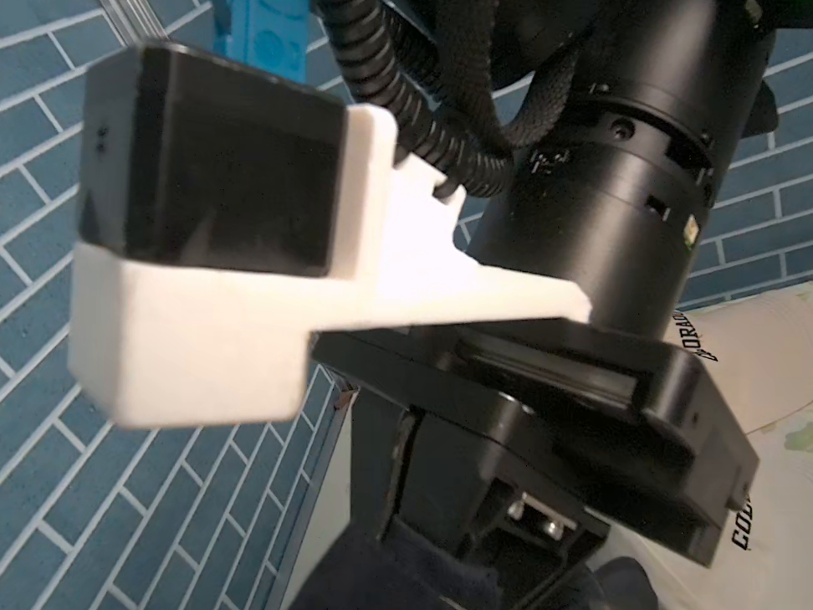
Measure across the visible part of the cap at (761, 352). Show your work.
True size: about 13.7 cm
Edges: (721, 306), (806, 404)
Size in pixels = sqrt((806 - 721)^2 + (404 - 306)^2) = 130 px
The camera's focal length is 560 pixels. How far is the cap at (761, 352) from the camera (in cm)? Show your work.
Depth = focal length * true size / size in pixels = 560 * 13.7 / 130 = 59.0 cm
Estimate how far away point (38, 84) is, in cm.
52.8
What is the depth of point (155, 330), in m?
0.061
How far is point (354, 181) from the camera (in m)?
0.074
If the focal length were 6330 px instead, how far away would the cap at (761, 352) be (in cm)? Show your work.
Depth = focal length * true size / size in pixels = 6330 * 13.7 / 130 = 667.1 cm
